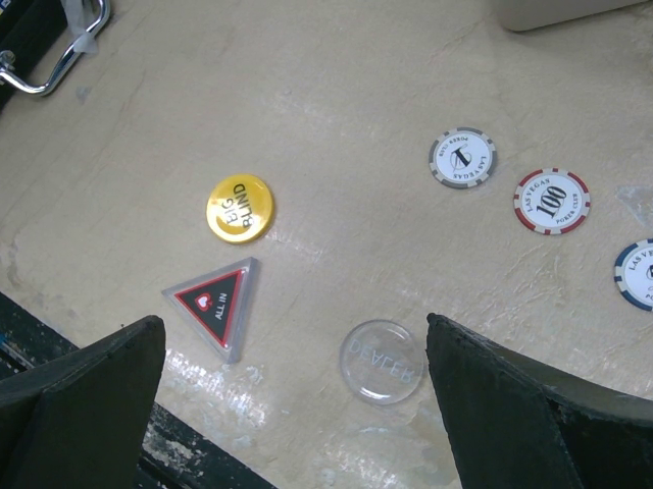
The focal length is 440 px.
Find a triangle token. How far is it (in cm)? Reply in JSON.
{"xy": [210, 297], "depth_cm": 29.9}
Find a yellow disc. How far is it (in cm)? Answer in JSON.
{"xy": [241, 198], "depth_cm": 31.1}
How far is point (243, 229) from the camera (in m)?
0.306
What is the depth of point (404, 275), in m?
0.274
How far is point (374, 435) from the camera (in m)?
0.263
